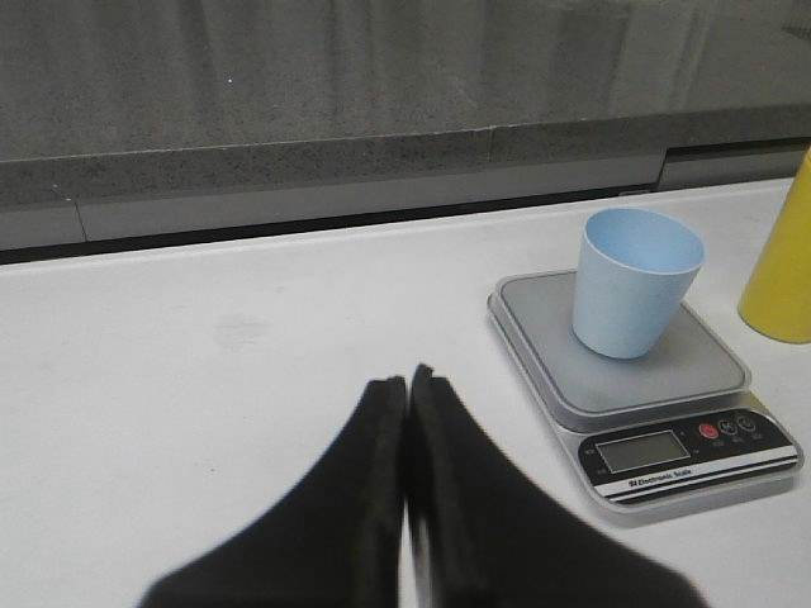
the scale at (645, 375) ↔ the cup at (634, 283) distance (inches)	3.0
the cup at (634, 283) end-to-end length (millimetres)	101
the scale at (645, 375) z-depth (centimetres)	41.4
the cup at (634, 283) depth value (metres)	0.373
